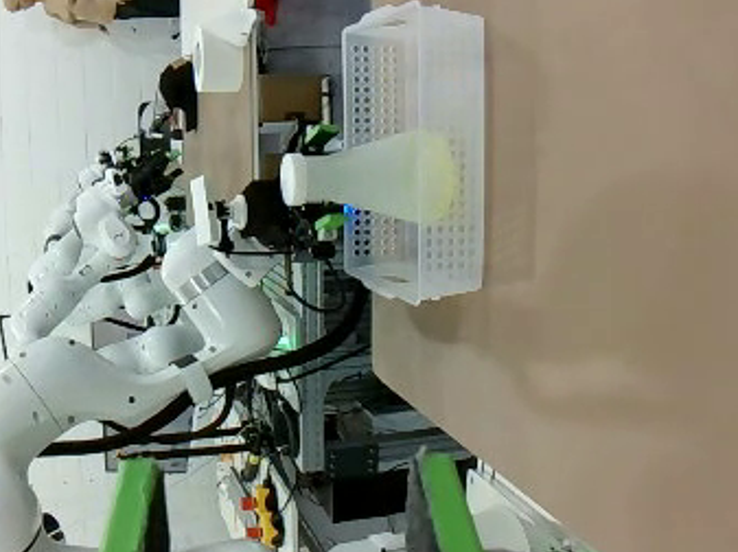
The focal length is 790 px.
Operator: How far off is the surface at (312, 36) from whoever took this picture?
Robot: 3.60m
Operator: How far off is the surface at (237, 143) from whoever took this picture?
Robot: 1.85m
Operator: How far off is the surface at (425, 20) from whoever took this picture?
Robot: 0.71m
Operator: How far off is the surface at (601, 399) from whoever took this picture?
Robot: 0.61m
Operator: How far off is the surface at (520, 334) from whoever took this picture?
Robot: 0.72m
Operator: How far off is the surface at (64, 14) from whoever took this picture?
Robot: 4.00m
Operator: how far away is the surface at (259, 513) from the camera in this shot
Robot: 2.03m
